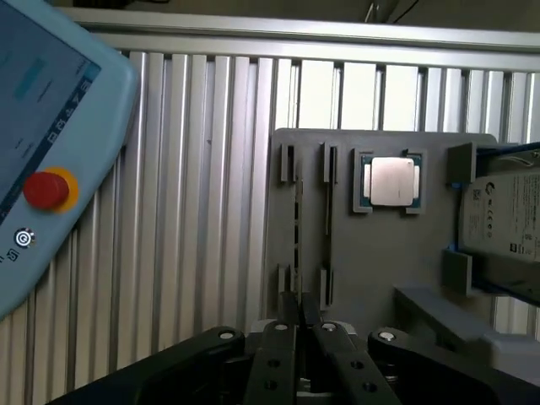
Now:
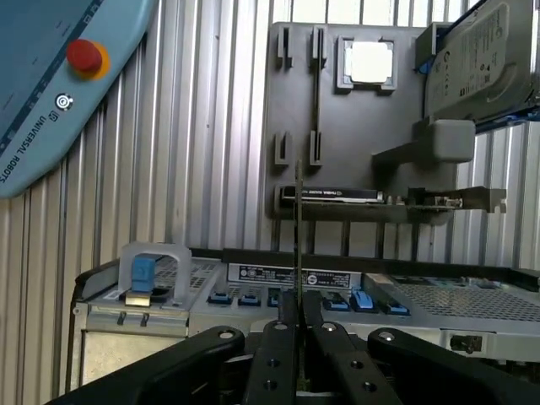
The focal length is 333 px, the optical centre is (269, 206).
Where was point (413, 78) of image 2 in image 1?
[444, 197]
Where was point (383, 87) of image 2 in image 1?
[408, 210]
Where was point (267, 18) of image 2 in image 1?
[269, 121]
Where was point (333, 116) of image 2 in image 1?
[348, 241]
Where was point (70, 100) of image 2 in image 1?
[32, 236]
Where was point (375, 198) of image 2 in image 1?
hidden
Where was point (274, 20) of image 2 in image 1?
[277, 124]
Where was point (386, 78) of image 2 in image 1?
[411, 200]
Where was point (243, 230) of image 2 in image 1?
hidden
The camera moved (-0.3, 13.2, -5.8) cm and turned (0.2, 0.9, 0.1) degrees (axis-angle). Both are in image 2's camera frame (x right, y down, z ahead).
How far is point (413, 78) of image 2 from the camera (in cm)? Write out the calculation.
In image 1: (444, 197)
Lens distortion: small
Without the rotation = (444, 197) rotated by (-0.2, -0.9, -0.1) degrees = (437, 198)
Parallax in y = 198 − 78 = 120 px
Pixels from centre = 198 − 206 = -8 px
Depth = (focal length × move down − pixels from centre × move ahead) ÷ parallax = (333 × 13.2 − (-8) × (-5.8)) ÷ 120 = (4395.6 − 46.4) ÷ 120 = 4349.2 ÷ 120 = 36.2 cm
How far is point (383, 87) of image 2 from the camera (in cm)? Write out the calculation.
In image 1: (408, 210)
Lens distortion: small
Without the rotation = (408, 210) rotated by (-0.2, -0.9, -0.1) degrees = (402, 211)
Parallax in y = 211 − 87 = 124 px
Pixels from centre = 211 − 206 = 5 px
Depth = (focal length × move down − pixels from centre × move ahead) ÷ parallax = (333 × 13.2 − 5 × (-5.8)) ÷ 124 = (4395.6 − (-29)) ÷ 124 = 4424.6 ÷ 124 = 35.7 cm
